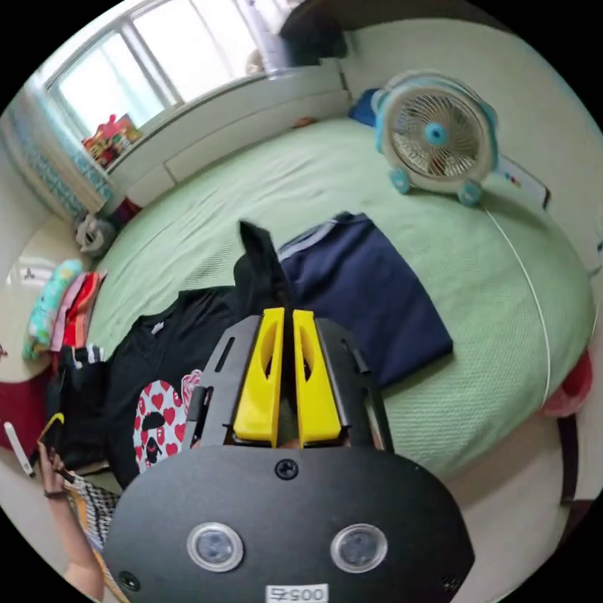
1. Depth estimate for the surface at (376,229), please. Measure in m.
0.343 m
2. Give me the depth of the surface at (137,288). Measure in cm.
56.3 cm
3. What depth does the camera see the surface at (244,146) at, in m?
1.101 m
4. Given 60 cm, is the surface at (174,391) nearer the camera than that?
yes
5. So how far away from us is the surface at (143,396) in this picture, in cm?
35.0 cm
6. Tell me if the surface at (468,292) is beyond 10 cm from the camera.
yes
